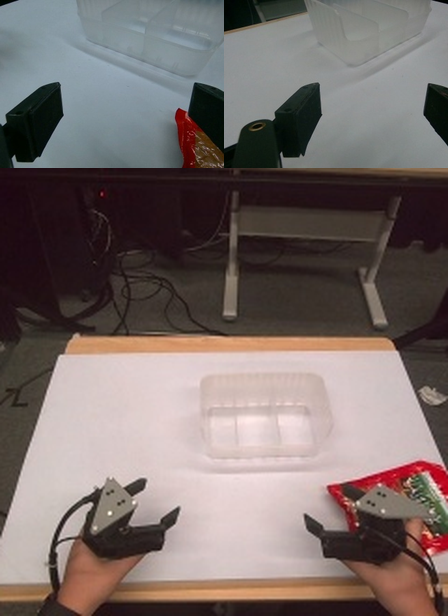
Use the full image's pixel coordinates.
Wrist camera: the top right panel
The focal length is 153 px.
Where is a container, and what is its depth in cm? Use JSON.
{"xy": [367, 28], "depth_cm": 25.8}
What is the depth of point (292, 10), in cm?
158.4
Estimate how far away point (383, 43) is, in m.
0.269
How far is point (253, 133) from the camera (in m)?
0.059
